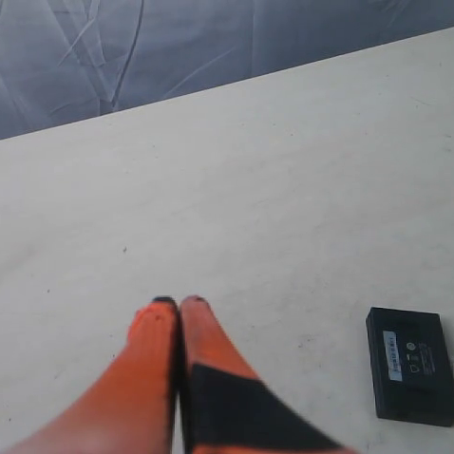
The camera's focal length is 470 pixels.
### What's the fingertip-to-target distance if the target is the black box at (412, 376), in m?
~0.308m

